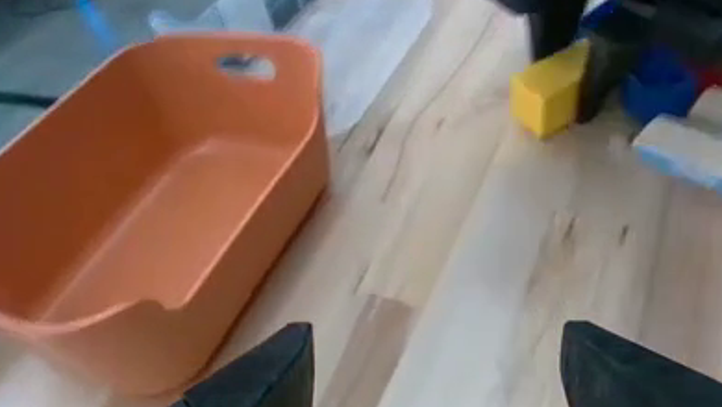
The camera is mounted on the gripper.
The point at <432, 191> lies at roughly 35.1 cm from the camera.
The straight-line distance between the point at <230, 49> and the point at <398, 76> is 13.3 cm.
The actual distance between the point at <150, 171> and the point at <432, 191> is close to 18.6 cm.
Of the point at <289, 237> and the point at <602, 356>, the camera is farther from the point at <289, 237>.
